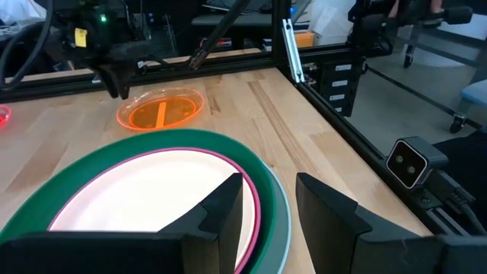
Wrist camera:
up-down alignment to the green plate seen at [31, 220], tool frame ... 98 millimeters down.
distance, fingertips to the small orange plate seen at [164, 107] ... 409 millimeters.
the green plate seen at [31, 220] left-right relation to gripper ... Left.
depth to the green plate seen at [31, 220] ... 235 millimeters.
